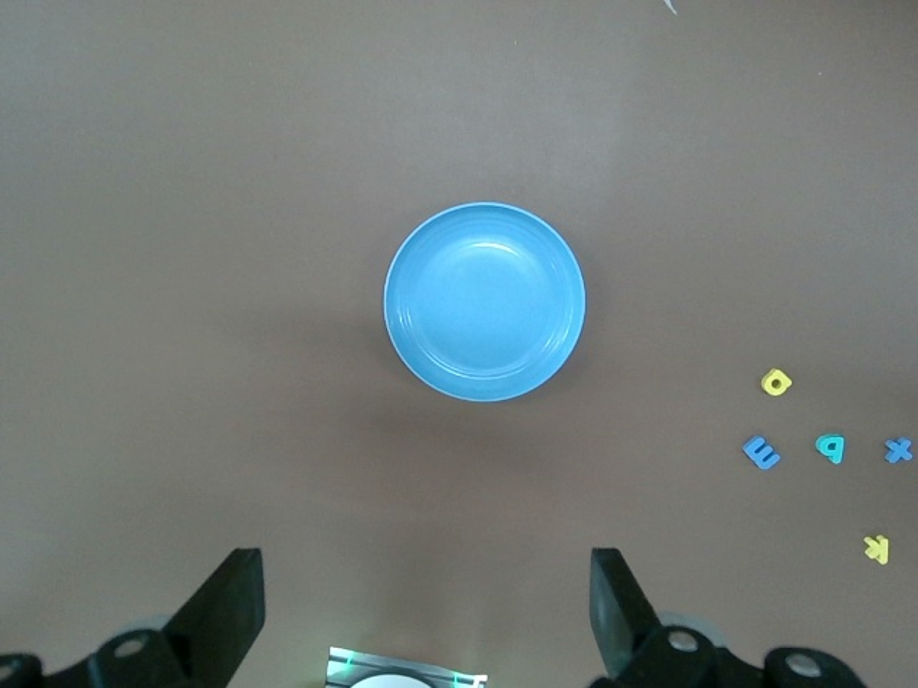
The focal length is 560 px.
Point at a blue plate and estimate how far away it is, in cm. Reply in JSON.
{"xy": [485, 297], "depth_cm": 56.0}
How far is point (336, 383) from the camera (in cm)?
59.1
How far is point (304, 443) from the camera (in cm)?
60.8
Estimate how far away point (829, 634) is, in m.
0.655
